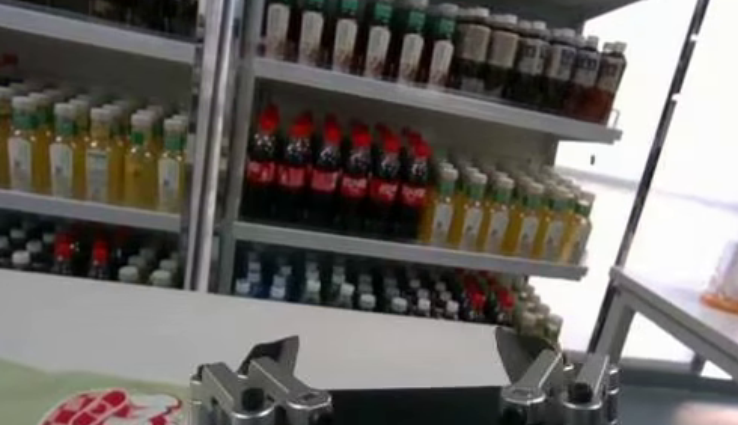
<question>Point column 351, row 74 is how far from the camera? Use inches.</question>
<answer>about 43.9 inches</answer>
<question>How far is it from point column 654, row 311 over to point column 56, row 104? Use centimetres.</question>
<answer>about 128.8 centimetres</answer>
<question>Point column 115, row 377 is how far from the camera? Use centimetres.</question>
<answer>about 43.0 centimetres</answer>
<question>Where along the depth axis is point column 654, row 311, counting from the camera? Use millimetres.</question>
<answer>about 970 millimetres</answer>
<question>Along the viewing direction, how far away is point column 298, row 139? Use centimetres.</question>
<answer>about 112.5 centimetres</answer>
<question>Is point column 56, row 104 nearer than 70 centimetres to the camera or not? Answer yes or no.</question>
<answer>no</answer>
